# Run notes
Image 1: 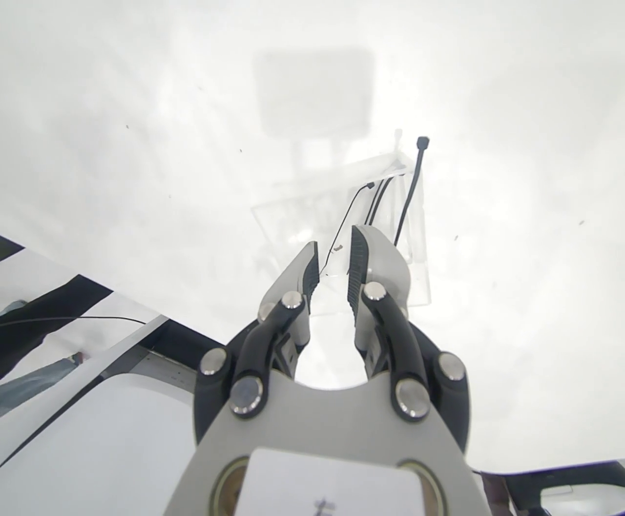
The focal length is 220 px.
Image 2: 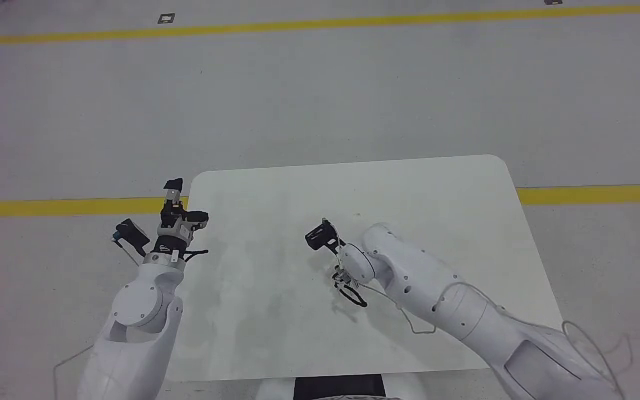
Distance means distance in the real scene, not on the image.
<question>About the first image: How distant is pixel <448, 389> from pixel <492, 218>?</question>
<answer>13.5 centimetres</answer>
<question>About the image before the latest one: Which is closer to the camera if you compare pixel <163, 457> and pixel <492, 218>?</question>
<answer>pixel <492, 218></answer>
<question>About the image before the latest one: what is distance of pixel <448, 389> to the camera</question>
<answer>6.1 centimetres</answer>
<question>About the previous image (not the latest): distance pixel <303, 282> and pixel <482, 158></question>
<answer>13.2 centimetres</answer>
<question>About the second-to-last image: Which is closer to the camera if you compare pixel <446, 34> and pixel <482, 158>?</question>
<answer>pixel <446, 34></answer>
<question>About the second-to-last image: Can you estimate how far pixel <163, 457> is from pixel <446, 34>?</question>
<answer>45.7 centimetres</answer>
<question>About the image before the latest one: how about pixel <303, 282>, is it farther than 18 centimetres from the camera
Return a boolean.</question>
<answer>false</answer>
